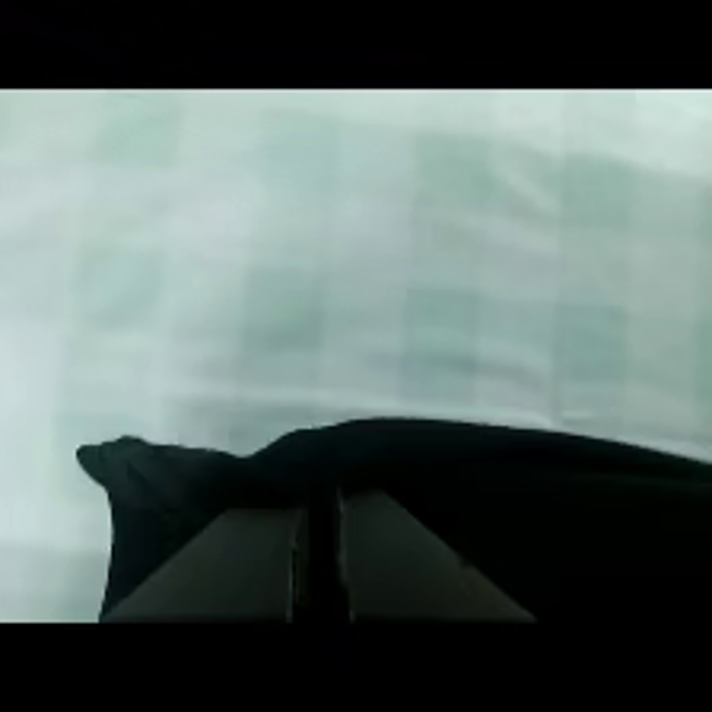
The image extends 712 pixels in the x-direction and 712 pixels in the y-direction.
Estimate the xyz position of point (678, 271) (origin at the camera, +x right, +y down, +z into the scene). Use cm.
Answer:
(17.8, -5.0, 39.3)

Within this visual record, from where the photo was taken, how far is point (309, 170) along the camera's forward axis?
0.372 metres

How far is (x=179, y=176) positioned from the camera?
1.193ft

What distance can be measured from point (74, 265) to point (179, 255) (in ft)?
0.157

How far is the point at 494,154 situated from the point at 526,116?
27 millimetres

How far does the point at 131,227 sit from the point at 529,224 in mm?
195

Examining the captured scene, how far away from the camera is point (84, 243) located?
35.4cm

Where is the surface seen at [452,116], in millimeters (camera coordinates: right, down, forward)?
(61, -128, 386)

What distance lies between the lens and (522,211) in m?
0.386

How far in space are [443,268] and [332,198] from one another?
6.4 cm

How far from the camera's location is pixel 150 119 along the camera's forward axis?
365 mm

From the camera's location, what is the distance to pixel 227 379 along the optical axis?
356mm

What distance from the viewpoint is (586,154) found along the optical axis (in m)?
0.394

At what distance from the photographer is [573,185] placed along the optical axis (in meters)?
0.391

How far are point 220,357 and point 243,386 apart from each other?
0.67 inches

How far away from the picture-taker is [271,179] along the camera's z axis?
14.54 inches

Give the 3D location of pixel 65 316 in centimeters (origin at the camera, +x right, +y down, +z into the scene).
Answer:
(-12.2, -2.4, 35.0)

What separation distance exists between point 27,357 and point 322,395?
0.445 feet
